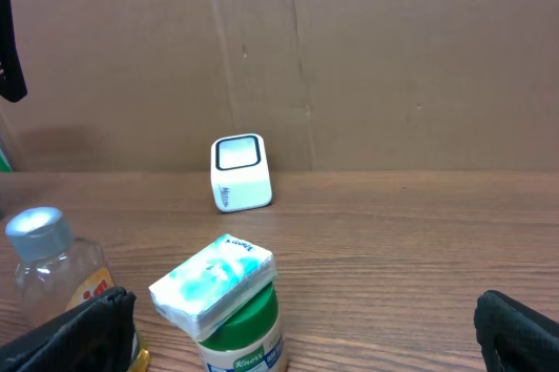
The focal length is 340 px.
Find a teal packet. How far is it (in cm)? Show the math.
Position in the image: (216, 281)
Edges: (169, 320), (254, 245)
Apparent span = √((254 − 169)² + (320 − 245)²) = 113 px
True span ≈ 7.4 cm
Depth = focal length × true span / apparent span = 340 × 7.4 / 113 = 22.3 cm
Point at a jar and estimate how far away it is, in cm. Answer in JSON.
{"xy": [243, 349], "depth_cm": 23.4}
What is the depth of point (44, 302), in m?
0.224
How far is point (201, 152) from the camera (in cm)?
70.9
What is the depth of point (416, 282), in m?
0.358
